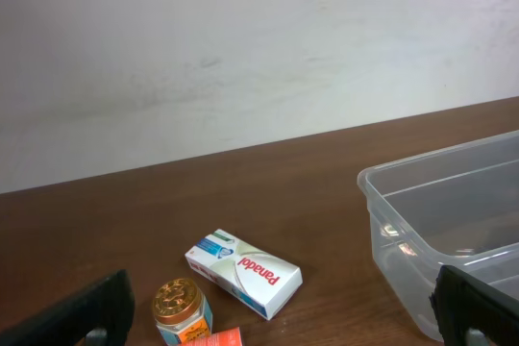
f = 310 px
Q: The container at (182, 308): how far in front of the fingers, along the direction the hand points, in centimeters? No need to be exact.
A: about 10 cm
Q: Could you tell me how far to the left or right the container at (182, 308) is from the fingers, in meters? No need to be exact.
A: left: 0.08 m
